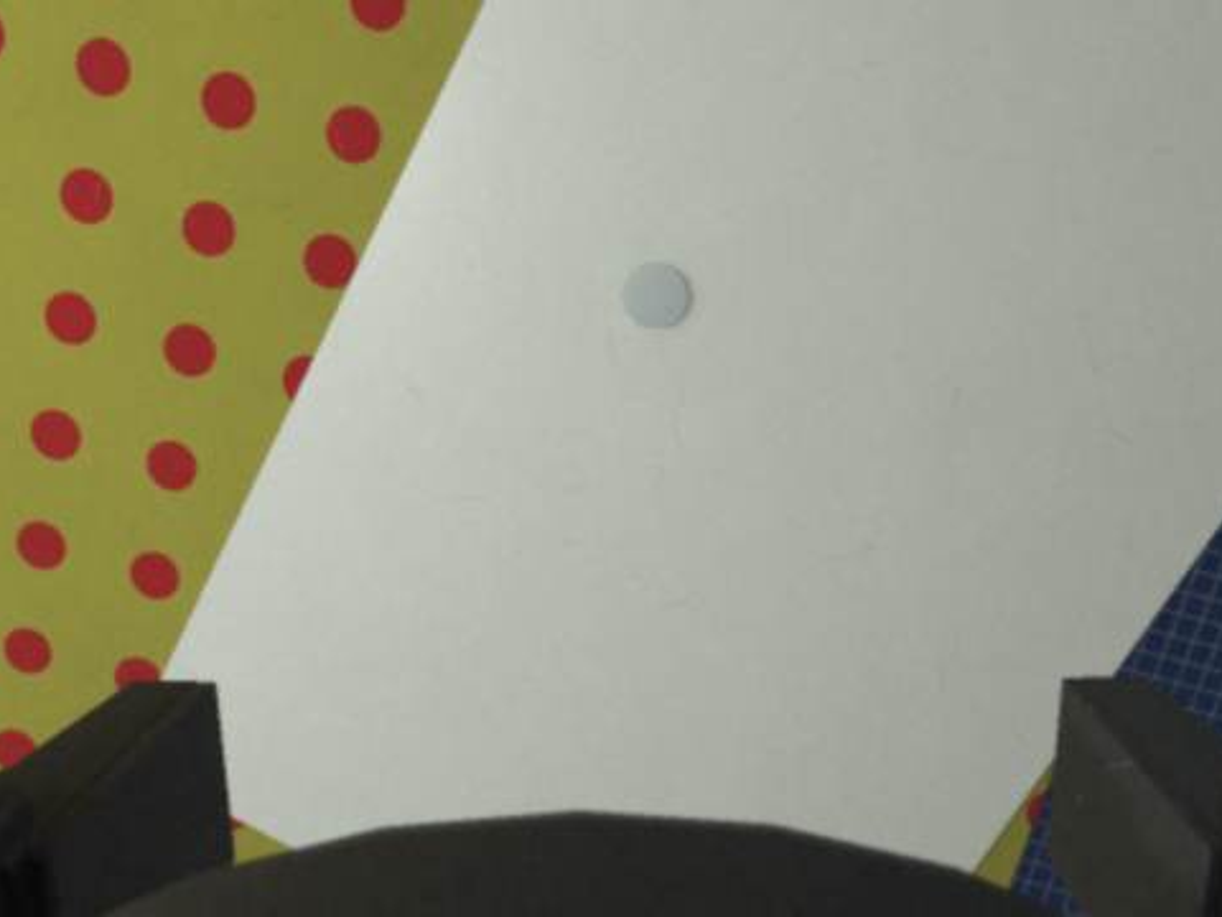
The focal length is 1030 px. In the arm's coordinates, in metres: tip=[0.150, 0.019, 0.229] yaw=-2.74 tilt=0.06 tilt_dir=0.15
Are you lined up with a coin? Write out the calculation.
Coin: at (655, 296)
Spot straight below the gripper: (705, 402)
Offset right in the picture ≈ -0.017 m
Offset up in the picture ≈ 0.037 m
Picture right, in the arm's axes = (cos(yaw), sin(yaw)) = (cos(-2.74), sin(-2.74)) = (-0.920, -0.391)
Picture up, in the arm's axes = (-sin(yaw), cos(yaw)) = (0.391, -0.920)
Move = offset right × picture right + offset up × picture up = -0.017 × (-0.920, -0.391) + 0.037 × (0.391, -0.920) = (0.030, -0.027) m
Goal = tip + move = (0.150, 0.019) + (0.030, -0.027) = (0.180, -0.008) m
Distance to move = √(0.030² + (-0.027)²) = 0.040 m
Lined up (within 0.02 m)? 0.040 ≥ 0.02, so no
